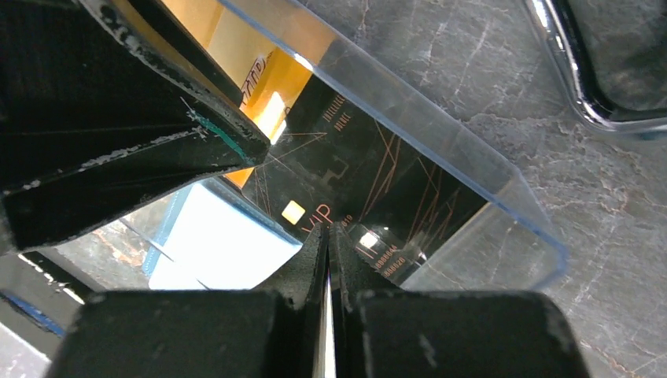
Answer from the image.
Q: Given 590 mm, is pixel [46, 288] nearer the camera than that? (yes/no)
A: Yes.
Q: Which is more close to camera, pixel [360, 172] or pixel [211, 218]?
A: pixel [360, 172]
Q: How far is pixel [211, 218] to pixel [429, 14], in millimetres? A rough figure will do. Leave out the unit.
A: 143
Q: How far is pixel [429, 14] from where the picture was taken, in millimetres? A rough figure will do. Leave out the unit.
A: 125
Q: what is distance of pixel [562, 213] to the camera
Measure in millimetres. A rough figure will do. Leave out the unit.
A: 138
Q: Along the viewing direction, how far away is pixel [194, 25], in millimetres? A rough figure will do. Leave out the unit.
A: 153
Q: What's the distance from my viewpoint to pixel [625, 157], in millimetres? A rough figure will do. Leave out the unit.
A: 123
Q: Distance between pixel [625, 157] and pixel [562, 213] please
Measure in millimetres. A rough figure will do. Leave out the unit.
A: 29
